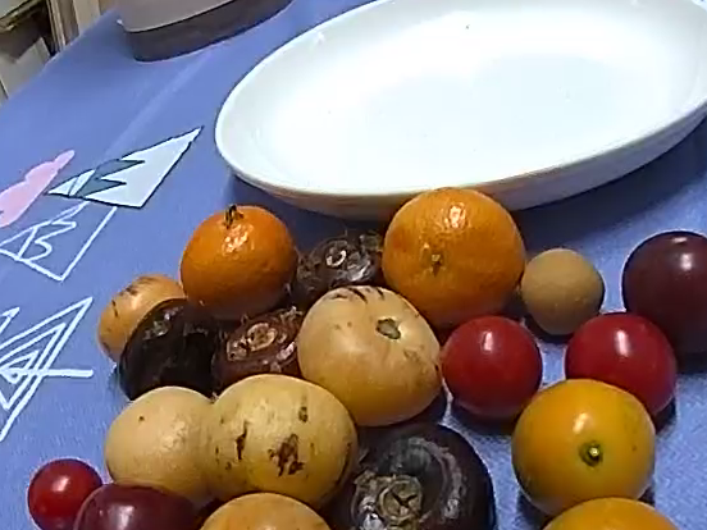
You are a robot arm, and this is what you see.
the orange @ (448, 247) is the destination; in depth from the camera, the white oval plate @ (534, 86) goes closer
Toward the white oval plate @ (534, 86), the orange @ (448, 247) must move in the image in this vertical direction: up.
For horizontal centring in the image, the white oval plate @ (534, 86) has to move to the left.
